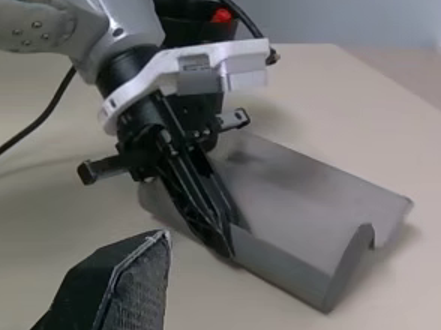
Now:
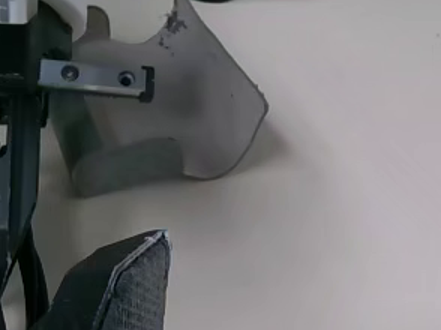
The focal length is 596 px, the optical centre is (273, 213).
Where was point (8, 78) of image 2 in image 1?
moved
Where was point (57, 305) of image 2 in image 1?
on the gripper
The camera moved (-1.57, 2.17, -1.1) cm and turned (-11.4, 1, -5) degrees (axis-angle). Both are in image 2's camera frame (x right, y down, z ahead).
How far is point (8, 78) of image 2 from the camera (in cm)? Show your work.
Same point in image 1: it moved, so can't triangulate
Depth by eye ≈ 20.8 cm
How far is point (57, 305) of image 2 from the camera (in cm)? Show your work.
Same point in image 1: it moves with the camera, so can't triangulate
Depth by eye ≈ 7.1 cm
